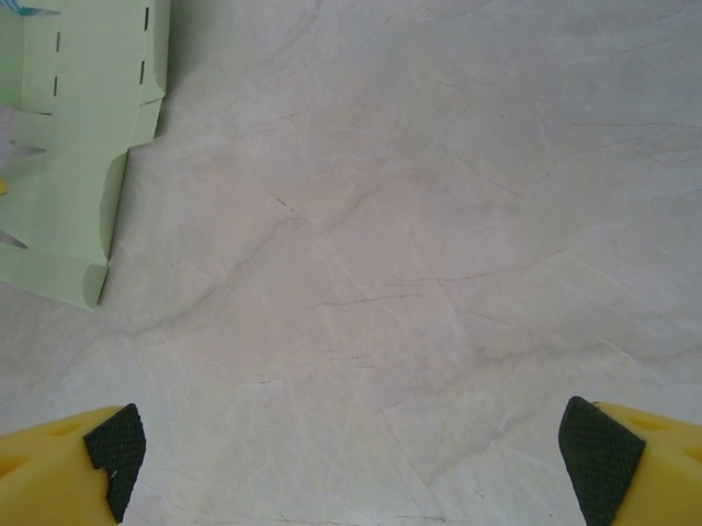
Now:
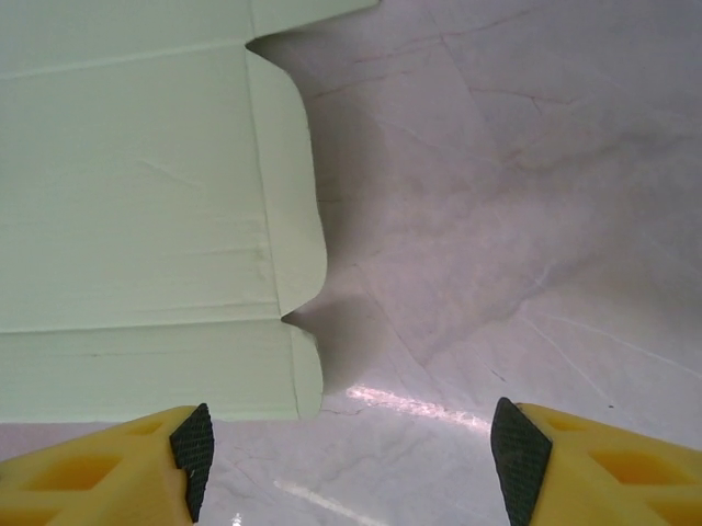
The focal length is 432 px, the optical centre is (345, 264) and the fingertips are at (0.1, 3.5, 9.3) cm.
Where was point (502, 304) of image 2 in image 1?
[479, 442]
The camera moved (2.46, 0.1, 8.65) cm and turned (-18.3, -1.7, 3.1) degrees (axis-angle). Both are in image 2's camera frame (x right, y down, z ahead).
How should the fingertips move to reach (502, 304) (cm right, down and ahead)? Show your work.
Match in image 1: (479, 442)
Lens distortion: small, but there's too little parallax to triangulate reliably
Estimated depth ≈ 12.9 cm
Right of the camera = (x − centre x) × depth ÷ focal length = (502 − 345) × 12.9 ÷ 432 = 4.7 cm
Down from the camera = (y − centre y) × depth ÷ focal length = (304 − 264) × 12.9 ÷ 432 = 1.2 cm
Offset = (right, down, depth) − fingertips = (4.7, 1.2, 12.9) − (0.1, 3.5, 9.3) = (4.6, -2.3, 3.6) cm
Would the fingertips close on that exact spot? no
